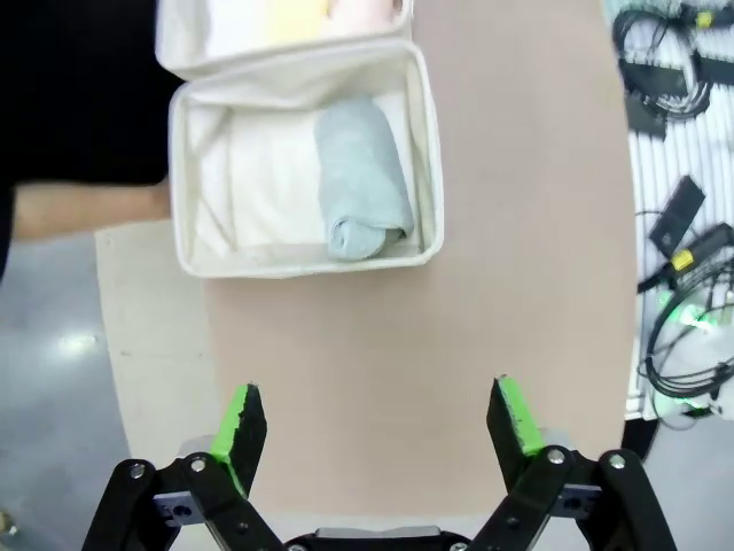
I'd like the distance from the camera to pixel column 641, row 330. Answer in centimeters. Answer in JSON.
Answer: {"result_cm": 61.4}
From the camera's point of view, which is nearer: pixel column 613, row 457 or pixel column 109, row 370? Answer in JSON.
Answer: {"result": "pixel column 613, row 457"}
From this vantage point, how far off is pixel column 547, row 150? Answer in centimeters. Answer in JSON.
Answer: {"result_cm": 47.5}
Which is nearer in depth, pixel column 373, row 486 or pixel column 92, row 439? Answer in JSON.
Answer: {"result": "pixel column 373, row 486"}
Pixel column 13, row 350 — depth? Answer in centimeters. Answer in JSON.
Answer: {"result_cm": 173.9}
